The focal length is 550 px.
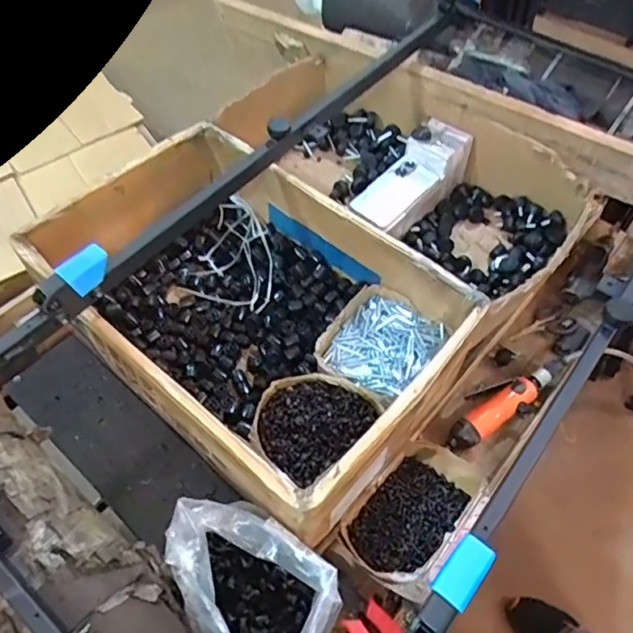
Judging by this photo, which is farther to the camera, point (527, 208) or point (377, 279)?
point (527, 208)

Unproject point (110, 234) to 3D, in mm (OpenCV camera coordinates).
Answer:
(-305, -122, 816)

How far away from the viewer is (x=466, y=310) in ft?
2.276

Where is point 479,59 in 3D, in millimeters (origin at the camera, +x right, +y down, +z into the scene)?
(302, -475, 1024)

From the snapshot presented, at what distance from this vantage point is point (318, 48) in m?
1.056

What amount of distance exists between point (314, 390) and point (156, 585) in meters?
0.290

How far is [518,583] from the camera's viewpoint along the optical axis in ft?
4.491

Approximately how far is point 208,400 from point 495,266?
0.505 metres

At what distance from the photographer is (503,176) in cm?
99.4

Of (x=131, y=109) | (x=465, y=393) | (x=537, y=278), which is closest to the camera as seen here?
(x=537, y=278)

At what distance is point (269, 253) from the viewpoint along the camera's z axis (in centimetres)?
87.7

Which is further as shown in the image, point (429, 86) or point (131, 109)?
point (131, 109)

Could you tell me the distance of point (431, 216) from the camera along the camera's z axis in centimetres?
98.9

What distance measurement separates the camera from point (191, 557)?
523 millimetres

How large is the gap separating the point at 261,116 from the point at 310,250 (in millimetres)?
287

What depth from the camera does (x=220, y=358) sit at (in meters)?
0.801

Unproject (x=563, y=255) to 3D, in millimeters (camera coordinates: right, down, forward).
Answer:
(339, -84, 762)

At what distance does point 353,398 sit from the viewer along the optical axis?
699 mm

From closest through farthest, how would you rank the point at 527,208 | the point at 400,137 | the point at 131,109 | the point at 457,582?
1. the point at 457,582
2. the point at 527,208
3. the point at 400,137
4. the point at 131,109

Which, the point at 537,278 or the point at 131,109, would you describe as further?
the point at 131,109

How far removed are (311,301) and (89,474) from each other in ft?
1.275

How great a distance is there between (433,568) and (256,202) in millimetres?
602

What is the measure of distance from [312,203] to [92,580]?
533 mm
